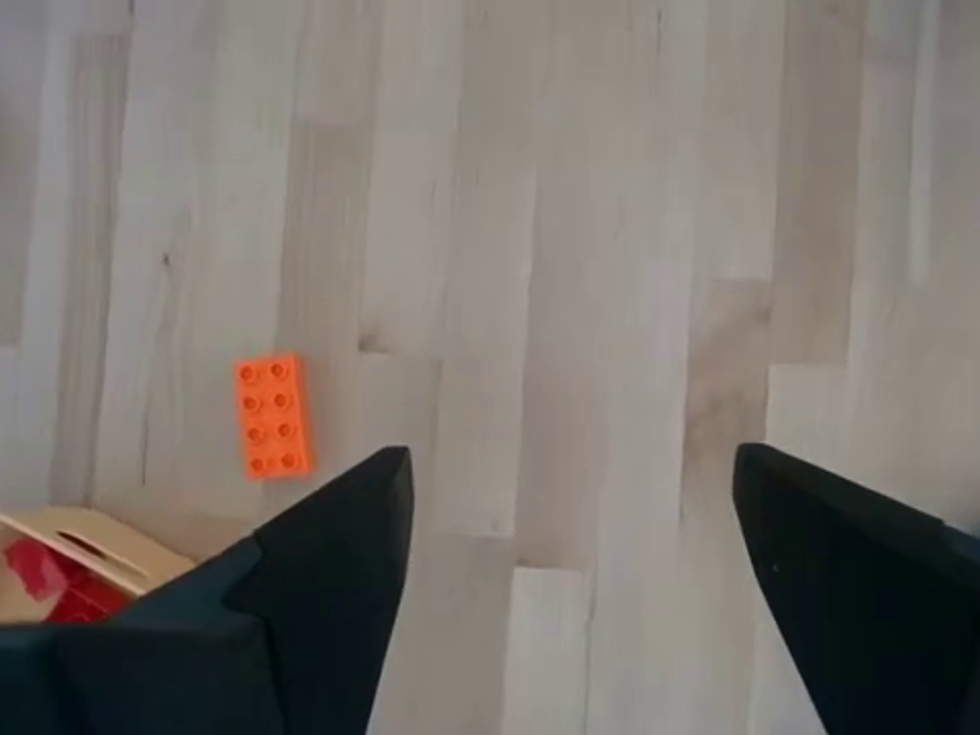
To be in line with the orange oblong block at (266,378), the fingertips should slide 140 millimeters to the left.
Along where the gripper points, the separation between its tips and the orange oblong block at (266,378) is 232 millimeters.
